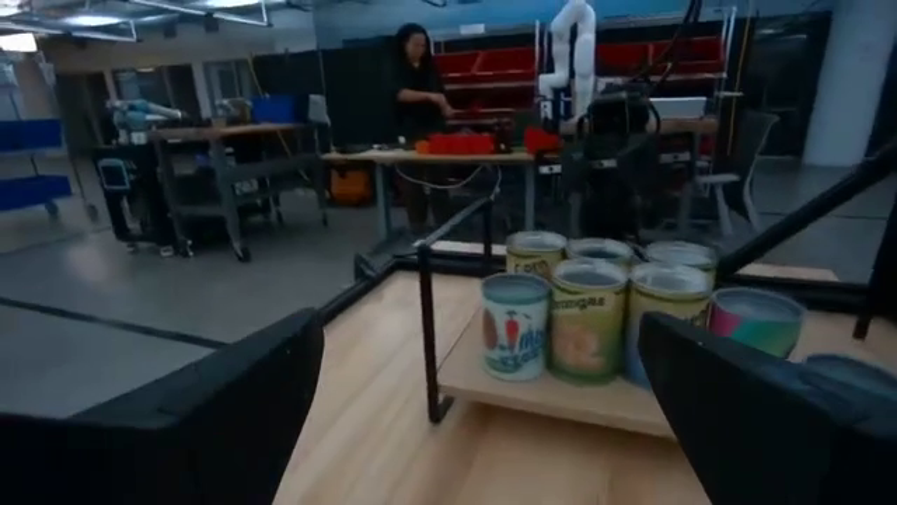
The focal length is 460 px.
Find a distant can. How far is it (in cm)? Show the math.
Location: (589, 316)
Edge pixels: (584, 380), (591, 259)
Size in the image = sqrt((591 - 584)^2 + (380 - 259)^2) = 121 px
Real size ≈ 11.1 cm
Depth = focal length * real size / size in the image = 460 * 11.1 / 121 = 42.2 cm
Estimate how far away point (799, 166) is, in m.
4.35
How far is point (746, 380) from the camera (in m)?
0.08
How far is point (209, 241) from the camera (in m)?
3.96
